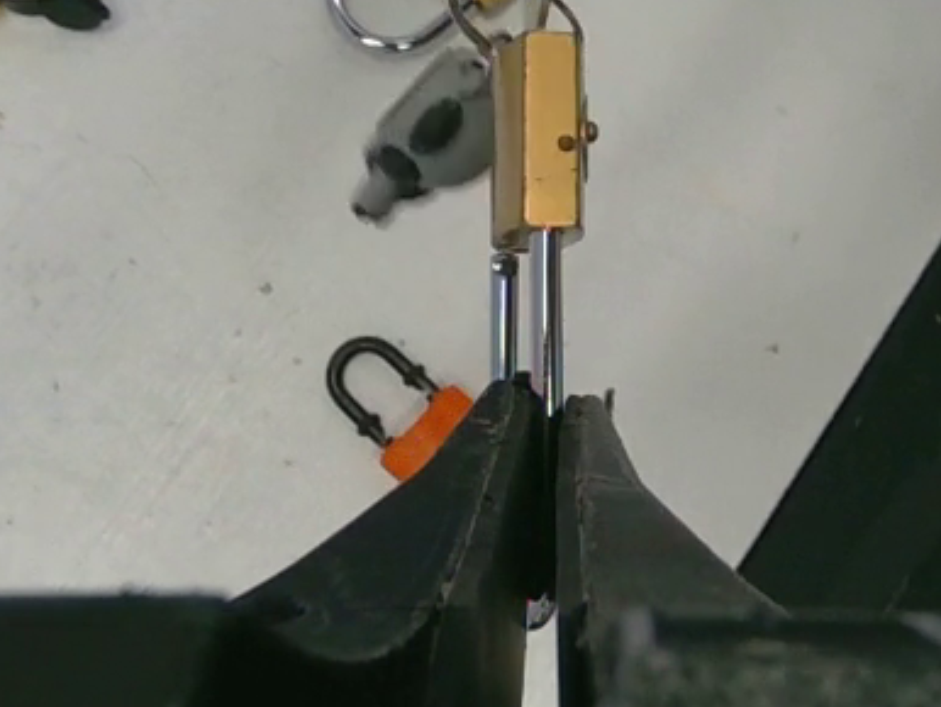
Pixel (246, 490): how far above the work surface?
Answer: 0.0 centimetres
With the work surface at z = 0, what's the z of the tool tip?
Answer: 28.0 centimetres
